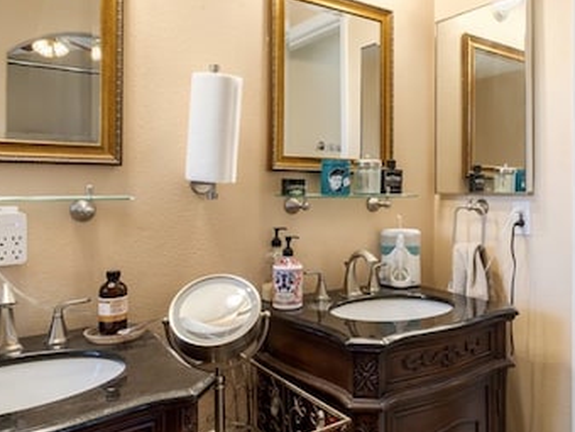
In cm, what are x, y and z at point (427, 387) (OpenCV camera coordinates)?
(36, 44, 130)

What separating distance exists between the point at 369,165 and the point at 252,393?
2.69ft

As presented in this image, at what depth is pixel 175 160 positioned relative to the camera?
4.92ft

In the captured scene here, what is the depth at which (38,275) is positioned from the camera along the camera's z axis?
53.2 inches

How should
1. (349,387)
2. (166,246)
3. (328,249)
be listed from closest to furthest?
1. (349,387)
2. (166,246)
3. (328,249)

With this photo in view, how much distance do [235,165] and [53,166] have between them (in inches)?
17.4

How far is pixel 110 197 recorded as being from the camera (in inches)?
55.2

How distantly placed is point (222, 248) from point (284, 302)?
0.81 ft

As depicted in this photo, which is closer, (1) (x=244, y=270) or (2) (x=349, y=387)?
(2) (x=349, y=387)

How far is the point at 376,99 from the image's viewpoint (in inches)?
72.4

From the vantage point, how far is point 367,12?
1.80 meters

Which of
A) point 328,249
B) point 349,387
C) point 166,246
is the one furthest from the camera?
point 328,249

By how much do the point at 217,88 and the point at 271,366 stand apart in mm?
809

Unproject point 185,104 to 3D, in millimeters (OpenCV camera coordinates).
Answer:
(-284, -322, 1501)

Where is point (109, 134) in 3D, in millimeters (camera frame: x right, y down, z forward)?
(-450, -214, 1395)

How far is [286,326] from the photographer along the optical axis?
150 cm

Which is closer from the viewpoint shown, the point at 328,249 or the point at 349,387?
the point at 349,387

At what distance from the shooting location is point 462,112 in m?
1.84

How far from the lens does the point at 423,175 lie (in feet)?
6.46

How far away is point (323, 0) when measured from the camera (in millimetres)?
1708

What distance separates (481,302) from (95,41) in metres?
1.32

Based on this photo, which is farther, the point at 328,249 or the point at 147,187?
the point at 328,249

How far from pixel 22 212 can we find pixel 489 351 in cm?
127
